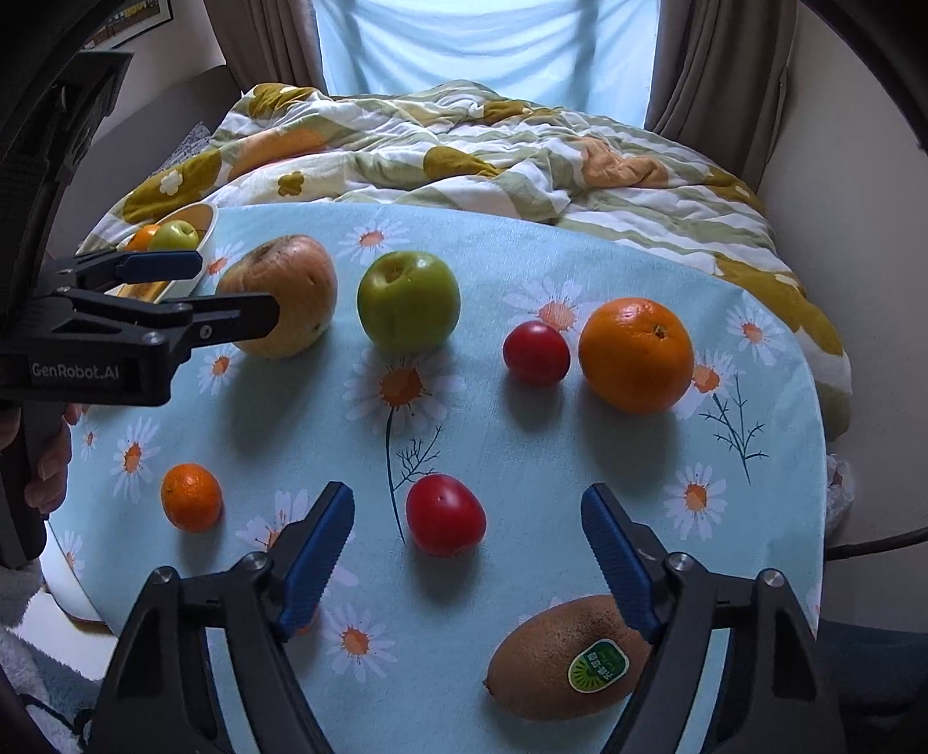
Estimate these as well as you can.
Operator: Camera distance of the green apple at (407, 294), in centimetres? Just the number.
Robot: 15.3
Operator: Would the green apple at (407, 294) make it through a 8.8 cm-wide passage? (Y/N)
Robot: Y.
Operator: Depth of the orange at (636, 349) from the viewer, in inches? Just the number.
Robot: 5.5
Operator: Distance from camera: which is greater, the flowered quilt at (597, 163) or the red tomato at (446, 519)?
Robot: flowered quilt
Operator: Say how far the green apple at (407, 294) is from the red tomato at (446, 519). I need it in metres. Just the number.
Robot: 0.097
